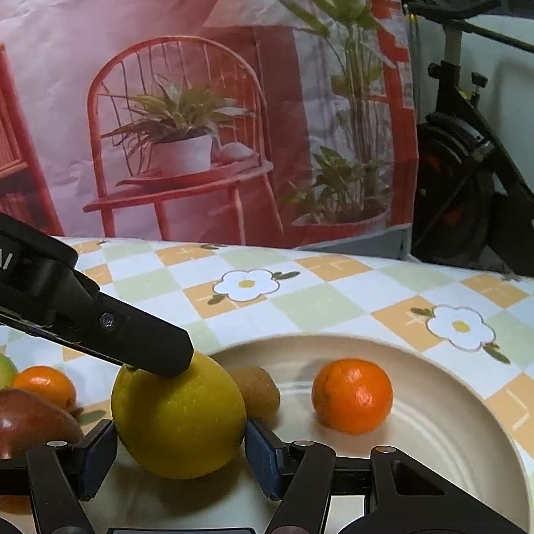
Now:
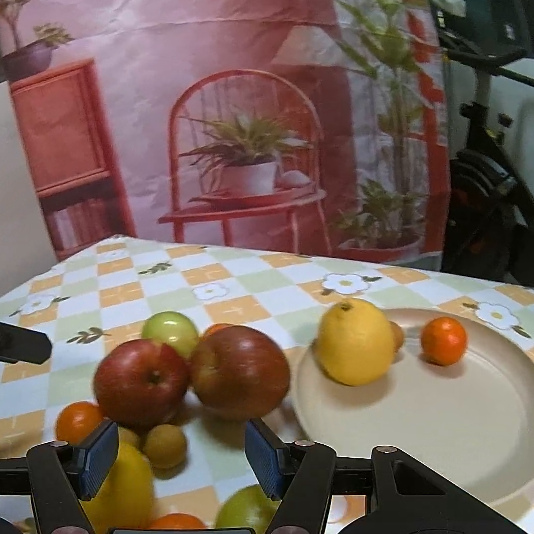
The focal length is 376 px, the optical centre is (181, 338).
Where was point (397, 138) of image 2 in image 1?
[355, 101]
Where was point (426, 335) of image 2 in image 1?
[322, 386]
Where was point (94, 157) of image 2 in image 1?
[9, 148]
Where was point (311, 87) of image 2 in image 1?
[250, 50]
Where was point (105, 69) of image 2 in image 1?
[16, 53]
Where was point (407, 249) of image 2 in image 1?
[372, 223]
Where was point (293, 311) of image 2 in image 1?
hidden
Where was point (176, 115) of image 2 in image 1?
[95, 93]
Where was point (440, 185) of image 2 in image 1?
[407, 151]
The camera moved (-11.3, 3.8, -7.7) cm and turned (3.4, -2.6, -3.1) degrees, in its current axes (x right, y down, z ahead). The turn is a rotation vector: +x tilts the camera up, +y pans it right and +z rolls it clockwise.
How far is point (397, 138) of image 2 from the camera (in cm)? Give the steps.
Match in image 1: (355, 101)
Lens distortion: too large to triangulate
Depth ≈ 85.0 cm
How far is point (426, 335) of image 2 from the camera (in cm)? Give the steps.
Match in image 1: (322, 386)
Lens distortion: too large to triangulate
Depth ≈ 23.7 cm
